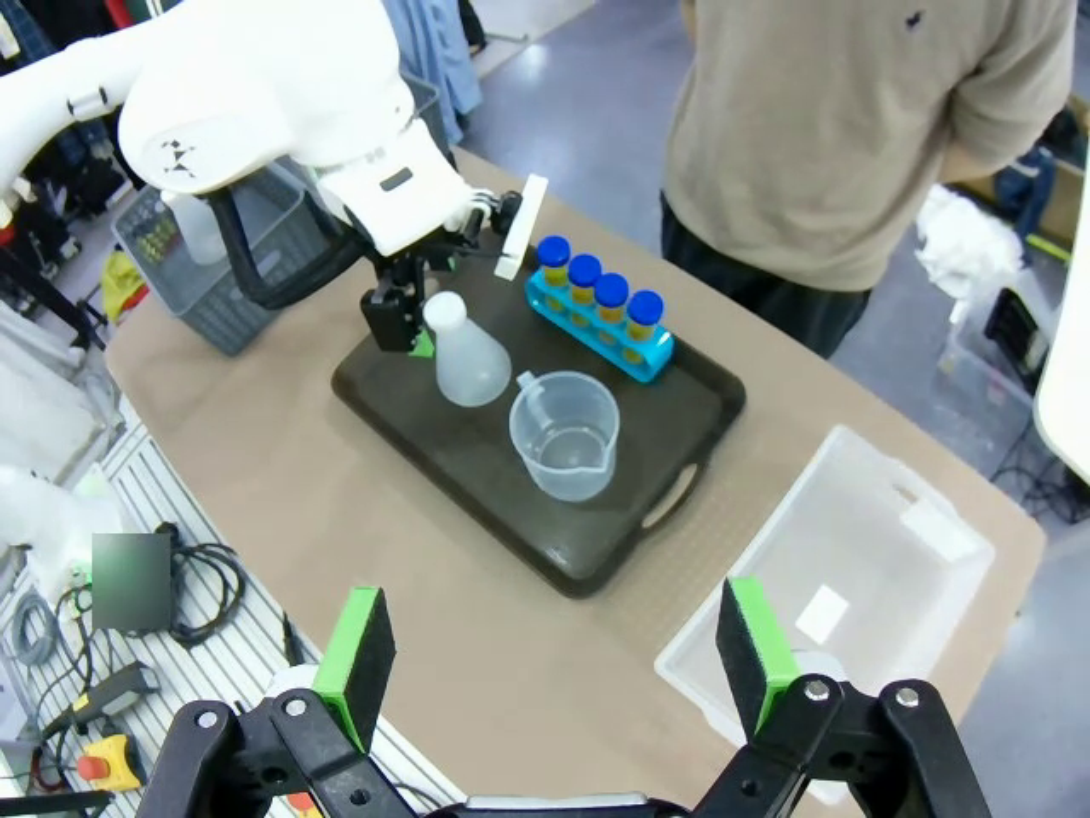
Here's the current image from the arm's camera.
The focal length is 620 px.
The estimated width of the frosted white conical flask near (470, 358) is 6 cm.
